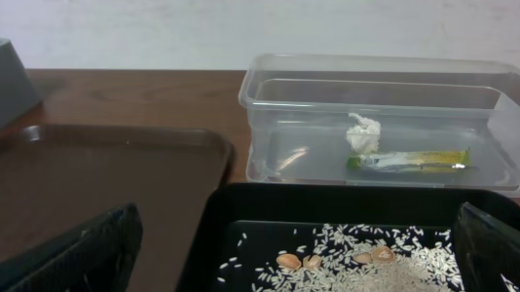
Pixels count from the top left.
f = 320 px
| forward gap from the gripper tips along the approach axis to the brown tray at x=66, y=170 | 22.7 centimeters. |
| gap fingertips the black tray at x=259, y=209 | 21.2 centimeters. |
| lateral correction for the brown tray at x=66, y=170 | Left. |
